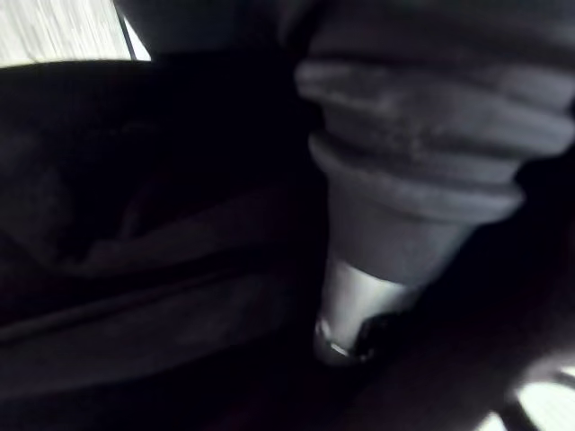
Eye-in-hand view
does the surface at column 555, row 362 sit further than 6cm away from the lens
Write 1 for yes and 0 for no.
Answer:
1
I need to know if the surface at column 512, row 95 is closer than 5.9cm to the camera. Write 1 for yes and 0 for no.
Answer:
0
Estimate the real-world distance between the surface at column 517, row 112 and the surface at column 509, row 17. Measure in centimeters.
Answer:
About 3.2cm.
The surface at column 555, row 362 to the surface at column 511, row 114, how far in centimeters?
Answer:
About 9.8cm.
Give me the depth of the surface at column 509, row 17. Measure in centimeters.
Answer:
About 8.8cm.
how about the surface at column 511, row 114, is it farther than 20cm from the camera
Write 1 for yes and 0 for no.
Answer:
0
distance from camera to the surface at column 517, row 112 in centimeters?
Answer:
About 10.0cm.
